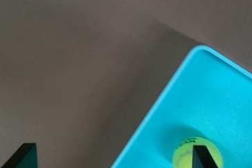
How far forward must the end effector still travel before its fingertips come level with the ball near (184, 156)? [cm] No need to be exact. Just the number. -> 15
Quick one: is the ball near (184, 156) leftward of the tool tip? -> No
